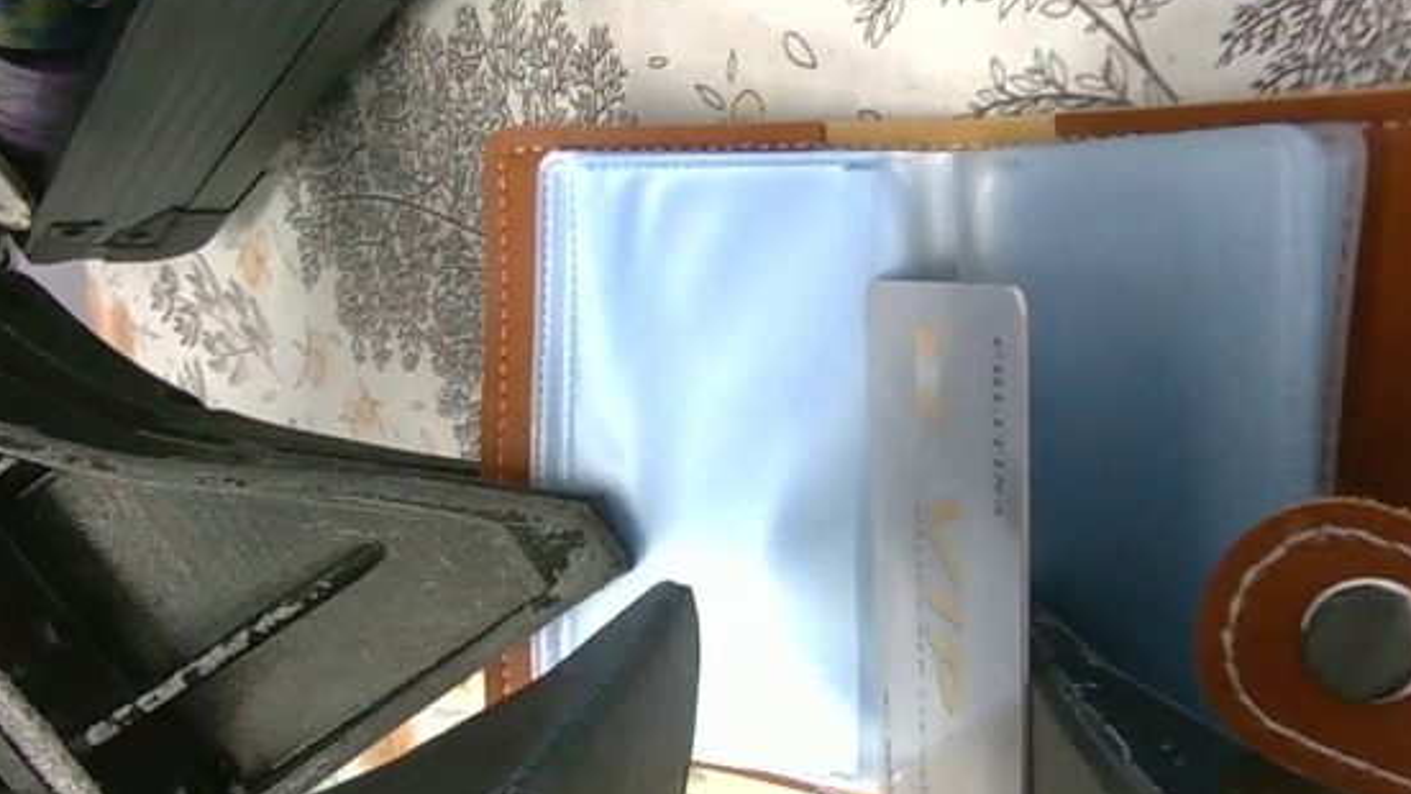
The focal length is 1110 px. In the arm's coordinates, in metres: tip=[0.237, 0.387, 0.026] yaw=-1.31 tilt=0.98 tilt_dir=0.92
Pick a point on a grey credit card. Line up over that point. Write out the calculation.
Grey credit card: pixel (946, 329)
Going straight down, the gripper lands at: (854, 600)
Error right in the picture ≈ 0.026 m
Error up in the picture ≈ 0.038 m
Picture right, in the arm's axes = (cos(yaw), sin(yaw)) = (cos(-1.31), sin(-1.31)) = (0.258, -0.966)
Picture up, in the arm's axes = (-sin(yaw), cos(yaw)) = (0.966, 0.258)
Move = error right × picture right + error up × picture up = 0.026 × (0.258, -0.966) + 0.038 × (0.966, 0.258) = (0.043, -0.015) m
Goal = tip + move = (0.237, 0.387) + (0.043, -0.015) = (0.280, 0.372) m
Length of the move = √(0.043² + (-0.015)²) = 0.046 m
Lined up before the move (within 0.02 m)? 0.046 ≥ 0.02, so no
